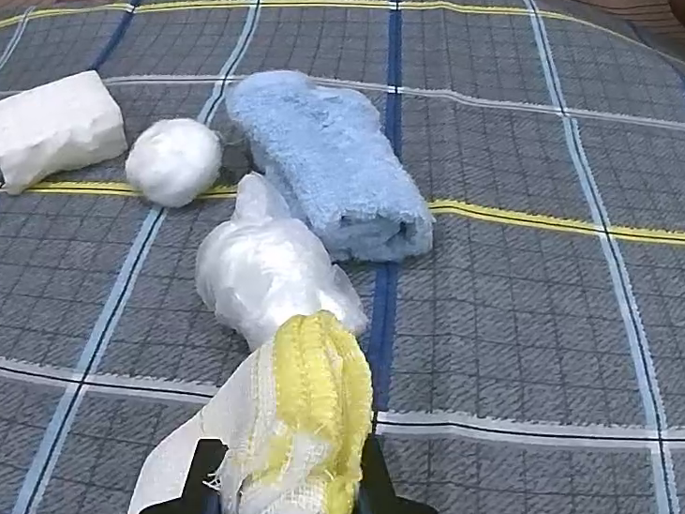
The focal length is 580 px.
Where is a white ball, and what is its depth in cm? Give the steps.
Pixel: (174, 159)
Edges: (152, 201), (197, 122)
Size in the image = √((197 − 152)² + (201 − 122)²) = 91 px
Real size ≈ 4.1 cm
Distance = focal length × real size ÷ size in the image = 580 × 4.1 ÷ 91 = 26.1 cm
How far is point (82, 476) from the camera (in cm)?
17.3
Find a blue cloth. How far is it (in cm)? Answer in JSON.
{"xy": [320, 146], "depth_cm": 22.6}
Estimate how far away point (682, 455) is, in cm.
16.3
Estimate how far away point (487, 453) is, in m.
0.173
